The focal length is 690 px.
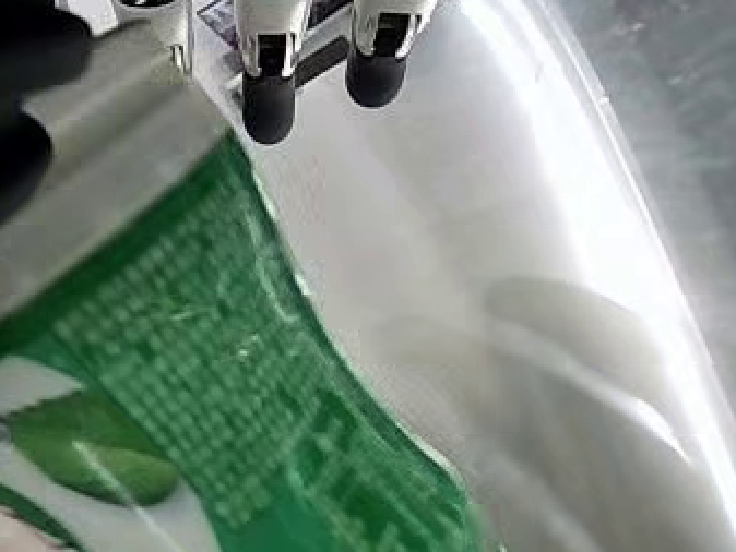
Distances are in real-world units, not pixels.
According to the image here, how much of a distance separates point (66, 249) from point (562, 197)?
16.5 cm

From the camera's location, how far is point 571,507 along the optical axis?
15.4cm

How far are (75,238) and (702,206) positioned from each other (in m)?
0.162

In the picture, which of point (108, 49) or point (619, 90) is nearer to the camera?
point (108, 49)

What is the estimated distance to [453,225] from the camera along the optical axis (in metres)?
0.233

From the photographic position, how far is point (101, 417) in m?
0.087

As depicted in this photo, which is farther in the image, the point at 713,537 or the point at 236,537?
the point at 713,537

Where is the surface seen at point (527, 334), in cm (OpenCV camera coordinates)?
(3.8, 1.4, 18.7)

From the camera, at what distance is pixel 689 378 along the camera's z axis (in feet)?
0.535

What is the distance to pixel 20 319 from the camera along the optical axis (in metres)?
0.083

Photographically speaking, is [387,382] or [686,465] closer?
[686,465]

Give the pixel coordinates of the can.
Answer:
[278, 411]

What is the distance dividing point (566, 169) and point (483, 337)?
2.69 inches

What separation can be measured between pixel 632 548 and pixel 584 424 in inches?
1.07

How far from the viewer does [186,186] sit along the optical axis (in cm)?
9.4

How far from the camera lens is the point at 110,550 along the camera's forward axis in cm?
9.0

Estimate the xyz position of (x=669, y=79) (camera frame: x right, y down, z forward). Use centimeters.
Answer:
(9.4, -6.4, 24.4)

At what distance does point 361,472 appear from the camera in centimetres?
10.6
